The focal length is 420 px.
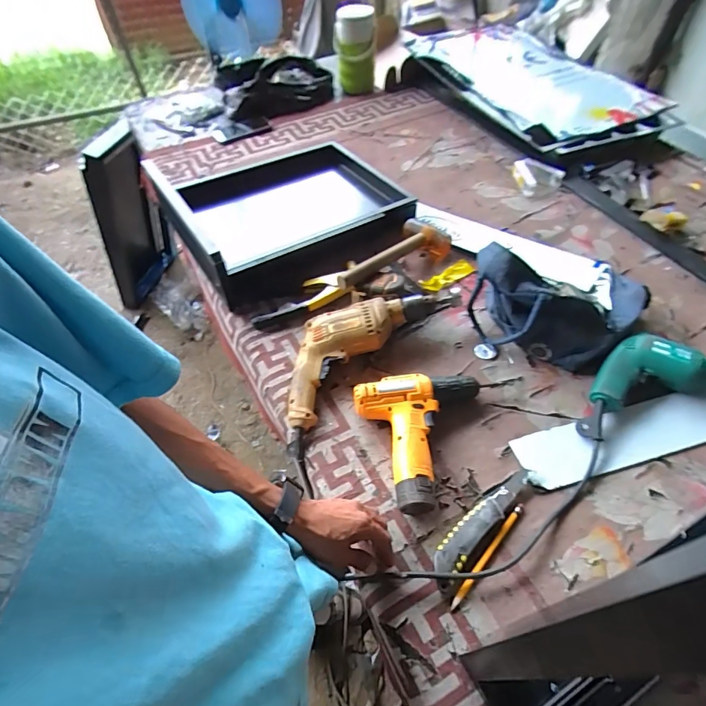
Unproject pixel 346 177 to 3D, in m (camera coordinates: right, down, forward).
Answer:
(-0.016, -0.427, 1.016)

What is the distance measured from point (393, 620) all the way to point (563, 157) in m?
1.055

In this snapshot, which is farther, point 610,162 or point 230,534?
point 610,162

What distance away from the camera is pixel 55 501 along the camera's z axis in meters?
0.183

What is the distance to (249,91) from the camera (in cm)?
131.2

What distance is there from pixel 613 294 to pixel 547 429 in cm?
27.5

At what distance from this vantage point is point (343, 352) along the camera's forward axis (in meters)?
0.683

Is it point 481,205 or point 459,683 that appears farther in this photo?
point 481,205

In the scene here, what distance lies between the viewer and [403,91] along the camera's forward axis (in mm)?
1376

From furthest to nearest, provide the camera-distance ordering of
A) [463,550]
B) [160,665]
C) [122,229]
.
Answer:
1. [122,229]
2. [463,550]
3. [160,665]

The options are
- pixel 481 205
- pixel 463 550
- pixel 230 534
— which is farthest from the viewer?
pixel 481 205

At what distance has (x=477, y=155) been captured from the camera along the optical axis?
1.106 meters

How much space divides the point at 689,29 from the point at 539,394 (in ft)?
7.500

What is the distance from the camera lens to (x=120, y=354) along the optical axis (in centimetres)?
28.6

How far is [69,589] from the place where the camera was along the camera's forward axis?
7.17 inches

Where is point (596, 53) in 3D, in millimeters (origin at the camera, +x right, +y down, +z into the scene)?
(1262, -1554, 2160)

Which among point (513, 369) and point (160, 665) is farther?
point (513, 369)

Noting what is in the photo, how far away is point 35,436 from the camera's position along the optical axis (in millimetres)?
185

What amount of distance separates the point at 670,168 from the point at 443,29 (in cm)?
79.2

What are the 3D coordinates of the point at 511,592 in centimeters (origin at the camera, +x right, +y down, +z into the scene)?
(18.8, 28.4, 49.4)

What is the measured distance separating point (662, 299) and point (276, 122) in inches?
45.17

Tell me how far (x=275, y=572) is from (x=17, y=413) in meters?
0.235

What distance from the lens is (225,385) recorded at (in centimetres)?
159.6
